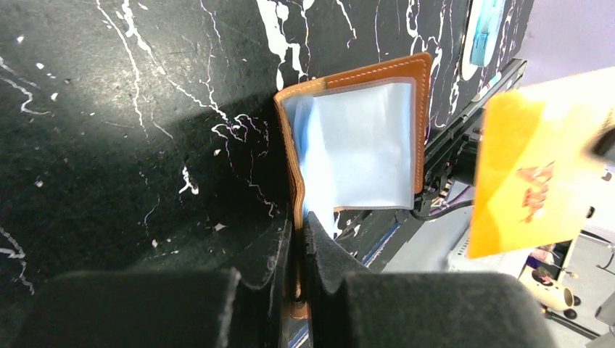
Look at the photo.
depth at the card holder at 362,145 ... 0.172 m
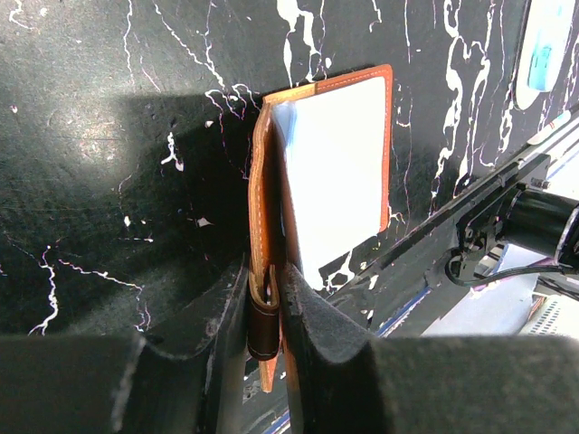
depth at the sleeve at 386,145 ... 0.247 m
